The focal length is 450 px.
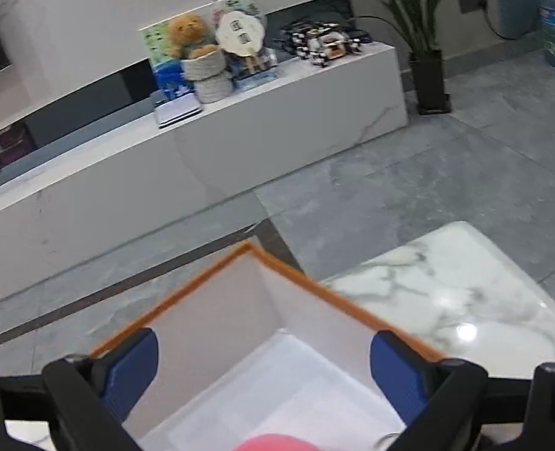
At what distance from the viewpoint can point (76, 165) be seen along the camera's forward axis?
1.37 metres

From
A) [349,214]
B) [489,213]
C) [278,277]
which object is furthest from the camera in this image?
[349,214]

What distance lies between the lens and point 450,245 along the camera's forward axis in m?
0.49

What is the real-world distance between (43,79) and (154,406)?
1390 mm

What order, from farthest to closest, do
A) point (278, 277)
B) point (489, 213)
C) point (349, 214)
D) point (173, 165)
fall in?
point (173, 165) → point (349, 214) → point (489, 213) → point (278, 277)

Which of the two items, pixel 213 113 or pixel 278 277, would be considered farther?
pixel 213 113

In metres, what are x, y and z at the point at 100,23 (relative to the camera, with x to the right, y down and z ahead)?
(-0.594, -0.687, 1.353)

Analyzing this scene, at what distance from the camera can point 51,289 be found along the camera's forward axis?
55.03 inches

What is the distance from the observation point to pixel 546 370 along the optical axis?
8.3 cm

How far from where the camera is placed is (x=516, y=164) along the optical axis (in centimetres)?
124.7

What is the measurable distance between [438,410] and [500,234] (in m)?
1.10

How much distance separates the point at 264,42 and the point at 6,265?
1222 millimetres

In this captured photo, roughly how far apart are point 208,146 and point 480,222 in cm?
84.6

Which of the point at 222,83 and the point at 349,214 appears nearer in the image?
the point at 349,214

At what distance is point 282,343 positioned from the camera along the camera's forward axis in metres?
0.44

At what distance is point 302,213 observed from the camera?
1.34 m

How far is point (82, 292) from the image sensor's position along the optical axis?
4.382 feet

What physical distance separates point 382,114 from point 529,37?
3.608ft

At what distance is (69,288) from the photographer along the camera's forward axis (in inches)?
53.99

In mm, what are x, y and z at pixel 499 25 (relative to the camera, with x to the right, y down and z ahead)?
(1060, -950, 1833)

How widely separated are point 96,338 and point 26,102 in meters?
0.87

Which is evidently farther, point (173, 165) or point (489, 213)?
point (173, 165)

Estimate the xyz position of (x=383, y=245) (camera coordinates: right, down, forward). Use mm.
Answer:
(269, 50, 1139)
